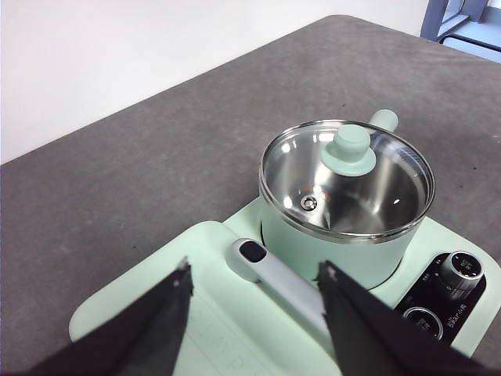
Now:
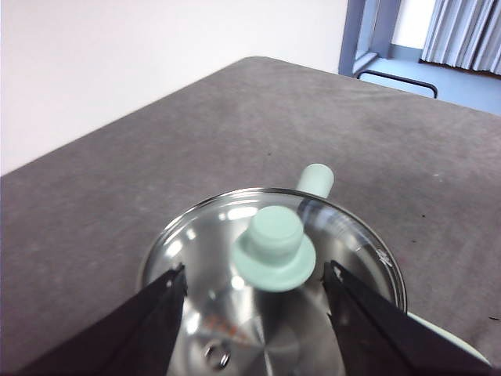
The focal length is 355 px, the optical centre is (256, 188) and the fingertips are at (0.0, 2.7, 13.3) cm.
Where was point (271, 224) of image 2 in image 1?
[349, 133]
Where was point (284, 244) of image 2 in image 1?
[357, 146]
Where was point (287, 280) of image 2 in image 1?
[356, 170]
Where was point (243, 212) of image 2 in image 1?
[328, 137]
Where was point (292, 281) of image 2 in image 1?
[359, 171]
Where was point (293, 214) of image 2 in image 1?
[365, 129]
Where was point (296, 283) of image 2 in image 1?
[361, 173]
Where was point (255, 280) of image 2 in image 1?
[335, 168]
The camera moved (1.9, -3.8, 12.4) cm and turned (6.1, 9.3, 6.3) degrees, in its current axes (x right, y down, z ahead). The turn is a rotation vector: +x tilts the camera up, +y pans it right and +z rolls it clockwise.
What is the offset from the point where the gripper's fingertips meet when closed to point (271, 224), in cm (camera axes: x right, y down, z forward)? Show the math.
In image 1: (349, 133)
Lens distortion: small
Corrected for the turn = (349, 133) rotated by (-6.1, -9.3, -6.3) degrees = (285, 166)
Shift in y = 166 - 224 = -58 px
Pixels from centre = 166 - 188 = -22 px
Depth = (focal length × move down - pixels from centre × move ahead) / shift = (355 × (-3.8) - (-22) × 12.4) / (-58) = (-1349 - (-272.8)) / (-58) = -1076.2 / (-58) = 18.6 cm
Right of the camera = (x - centre x) × depth / focal length = (271 - 256) × 18.6 / 355 = 0.8 cm
Down from the camera = (y - centre y) × depth / focal length = (224 - 188) × 18.6 / 355 = 1.9 cm
Offset = (right, down, depth) - fingertips = (0.8, 1.9, 18.6) - (0.0, 2.7, 13.3) = (0.8, -0.8, 5.3) cm
Between the fingers? no
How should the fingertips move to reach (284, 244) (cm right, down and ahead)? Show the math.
In image 1: (357, 146)
Lens distortion: small
Corrected for the turn = (357, 146) rotated by (-6.1, -9.3, -6.3) degrees = (294, 177)
Shift in y = 177 - 244 = -67 px
Pixels from centre = 177 - 188 = -11 px
Depth = (focal length × move down - pixels from centre × move ahead) / shift = (355 × (-3.8) - (-11) × 12.4) / (-67) = (-1349 - (-136.4)) / (-67) = -1212.6 / (-67) = 18.1 cm
Right of the camera = (x - centre x) × depth / focal length = (284 - 256) × 18.1 / 355 = 1.4 cm
Down from the camera = (y - centre y) × depth / focal length = (244 - 188) × 18.1 / 355 = 2.9 cm
Offset = (right, down, depth) - fingertips = (1.4, 2.9, 18.1) - (0.0, 2.7, 13.3) = (1.4, 0.2, 4.8) cm
Between the fingers? no
